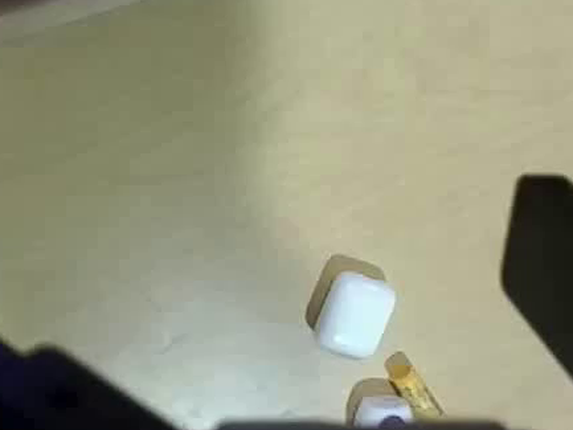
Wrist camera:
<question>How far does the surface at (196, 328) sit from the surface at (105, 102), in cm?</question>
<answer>16.5</answer>
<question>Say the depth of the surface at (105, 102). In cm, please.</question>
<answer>60.9</answer>
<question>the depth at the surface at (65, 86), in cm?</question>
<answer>60.0</answer>
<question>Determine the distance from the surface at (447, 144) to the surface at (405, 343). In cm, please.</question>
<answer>14.1</answer>
